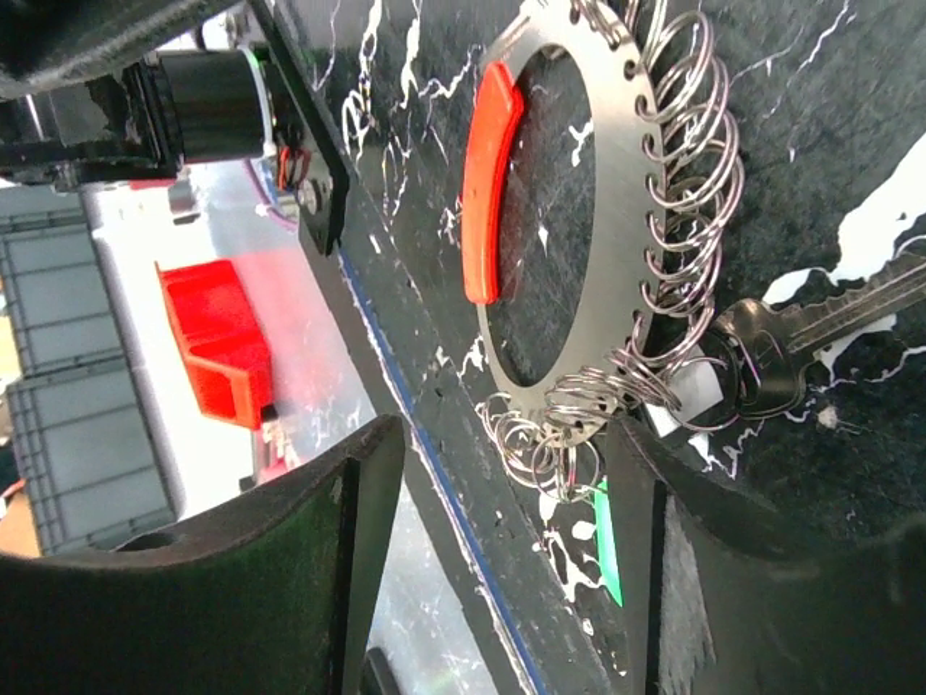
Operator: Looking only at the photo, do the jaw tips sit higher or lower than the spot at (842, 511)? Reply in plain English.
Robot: In the photo, the jaw tips appear higher than the spot at (842, 511).
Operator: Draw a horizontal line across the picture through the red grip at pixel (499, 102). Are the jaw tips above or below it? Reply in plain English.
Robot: In the picture, the jaw tips are below the red grip at pixel (499, 102).
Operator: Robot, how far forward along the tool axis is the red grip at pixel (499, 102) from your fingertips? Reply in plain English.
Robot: 3.5 inches.
